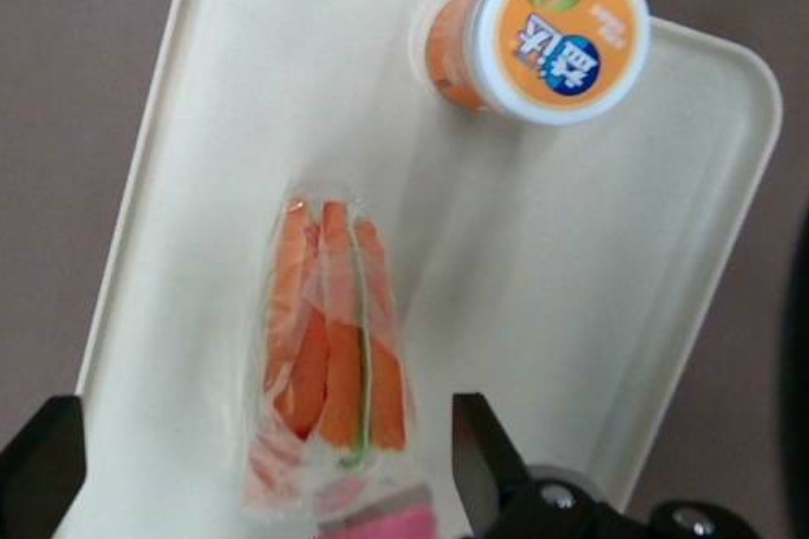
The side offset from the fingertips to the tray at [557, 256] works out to 121 millimeters to the right.
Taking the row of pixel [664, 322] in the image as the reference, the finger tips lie below it.
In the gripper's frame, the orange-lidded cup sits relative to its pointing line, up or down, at 90 millimeters up.
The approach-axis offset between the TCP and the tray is 134 millimeters.
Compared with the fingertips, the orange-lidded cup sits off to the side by 79 millimeters to the right.
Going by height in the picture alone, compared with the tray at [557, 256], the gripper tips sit lower.
